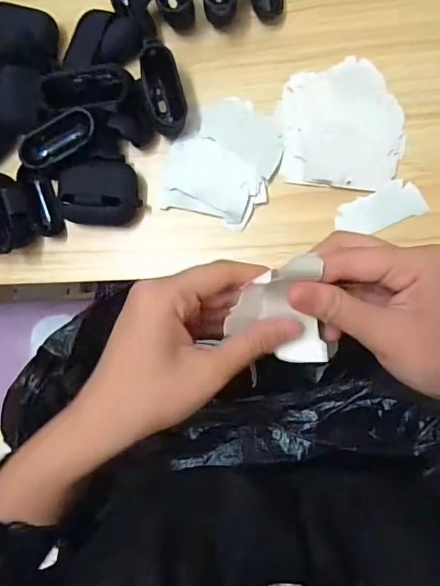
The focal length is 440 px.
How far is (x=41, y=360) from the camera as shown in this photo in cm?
28.8

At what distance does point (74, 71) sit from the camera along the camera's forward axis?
34.7 cm

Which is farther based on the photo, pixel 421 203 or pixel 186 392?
pixel 421 203

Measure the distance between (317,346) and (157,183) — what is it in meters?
0.21

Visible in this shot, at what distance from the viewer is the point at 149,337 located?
209 mm

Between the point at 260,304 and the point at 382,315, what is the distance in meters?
0.06

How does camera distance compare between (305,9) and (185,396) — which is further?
(305,9)

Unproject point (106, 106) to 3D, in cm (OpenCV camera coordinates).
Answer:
(-9.1, -14.8, 35.5)

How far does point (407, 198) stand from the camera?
350mm

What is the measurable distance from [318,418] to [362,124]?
22.8cm

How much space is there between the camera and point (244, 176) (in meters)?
0.35

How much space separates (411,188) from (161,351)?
0.820ft

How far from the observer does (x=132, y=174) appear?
0.37 m

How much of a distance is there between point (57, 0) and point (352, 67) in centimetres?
26.3

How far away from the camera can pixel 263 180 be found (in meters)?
0.36

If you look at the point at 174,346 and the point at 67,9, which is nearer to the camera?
the point at 174,346

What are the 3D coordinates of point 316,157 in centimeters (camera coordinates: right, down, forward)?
(7.6, -10.8, 35.3)

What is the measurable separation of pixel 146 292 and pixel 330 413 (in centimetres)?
17.9

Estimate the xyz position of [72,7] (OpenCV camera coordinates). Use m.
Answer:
(-0.127, -0.246, 0.383)

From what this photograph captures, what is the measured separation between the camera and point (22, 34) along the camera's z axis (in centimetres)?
37.1

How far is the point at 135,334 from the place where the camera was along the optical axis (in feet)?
0.69
